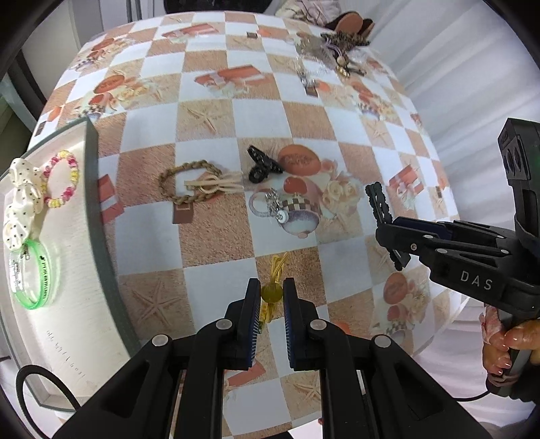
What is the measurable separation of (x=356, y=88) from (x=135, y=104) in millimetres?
364

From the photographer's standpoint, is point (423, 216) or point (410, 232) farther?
point (423, 216)

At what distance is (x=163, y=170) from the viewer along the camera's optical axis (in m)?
0.181

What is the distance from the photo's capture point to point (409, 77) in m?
0.454

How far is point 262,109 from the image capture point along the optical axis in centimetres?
22.7

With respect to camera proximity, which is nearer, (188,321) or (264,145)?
(188,321)

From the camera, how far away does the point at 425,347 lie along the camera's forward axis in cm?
23.0

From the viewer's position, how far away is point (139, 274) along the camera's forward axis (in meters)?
0.159

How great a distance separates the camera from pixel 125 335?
12.5 cm

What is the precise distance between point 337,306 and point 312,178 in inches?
5.70

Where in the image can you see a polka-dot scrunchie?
[20,202]

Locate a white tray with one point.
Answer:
(78,270)

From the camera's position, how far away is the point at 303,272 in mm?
203

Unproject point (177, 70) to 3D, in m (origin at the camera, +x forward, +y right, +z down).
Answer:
(0.204, -0.132, -0.224)

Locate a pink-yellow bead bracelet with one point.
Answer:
(62, 178)

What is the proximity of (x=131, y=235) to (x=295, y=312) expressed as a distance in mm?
163

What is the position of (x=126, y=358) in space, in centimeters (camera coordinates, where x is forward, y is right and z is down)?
(13.3, -13.8, 12.1)

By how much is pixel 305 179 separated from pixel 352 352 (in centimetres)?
19.0

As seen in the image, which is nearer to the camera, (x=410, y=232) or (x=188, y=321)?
(x=410, y=232)

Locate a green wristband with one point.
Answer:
(32, 280)

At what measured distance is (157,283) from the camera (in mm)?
162

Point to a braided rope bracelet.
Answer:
(192, 184)
